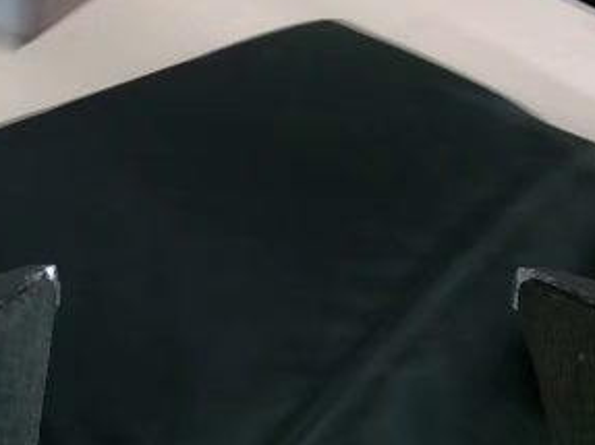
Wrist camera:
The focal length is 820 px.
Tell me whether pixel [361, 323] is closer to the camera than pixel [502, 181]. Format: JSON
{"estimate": true}
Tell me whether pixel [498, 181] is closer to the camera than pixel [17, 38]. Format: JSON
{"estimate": true}
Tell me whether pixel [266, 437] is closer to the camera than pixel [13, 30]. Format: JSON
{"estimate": true}
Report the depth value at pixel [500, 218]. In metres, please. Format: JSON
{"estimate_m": 0.377}
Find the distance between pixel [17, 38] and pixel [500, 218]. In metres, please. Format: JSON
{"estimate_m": 0.302}
